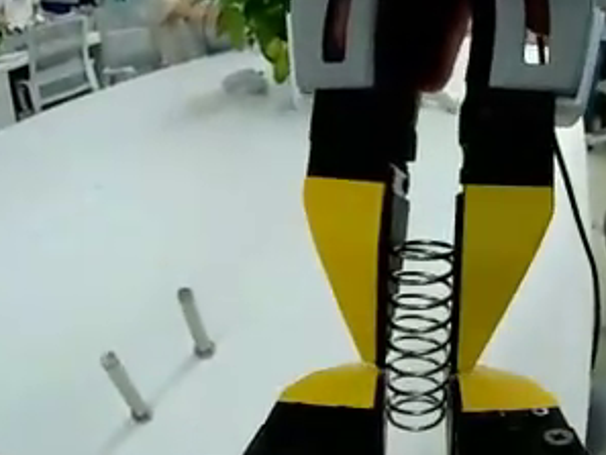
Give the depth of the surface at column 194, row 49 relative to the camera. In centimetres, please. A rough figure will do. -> 144cm
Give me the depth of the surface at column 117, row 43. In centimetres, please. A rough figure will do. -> 218cm
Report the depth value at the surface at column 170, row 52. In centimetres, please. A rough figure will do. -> 144cm
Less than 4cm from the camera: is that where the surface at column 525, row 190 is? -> no
